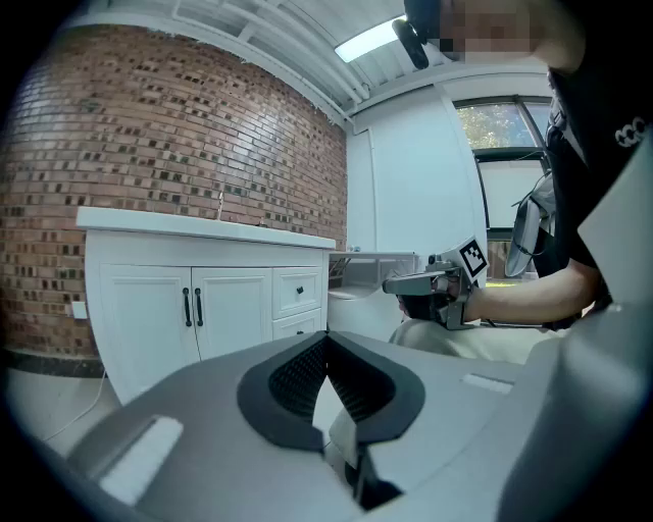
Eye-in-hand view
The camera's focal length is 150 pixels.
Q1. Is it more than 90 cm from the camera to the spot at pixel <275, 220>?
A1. Yep.

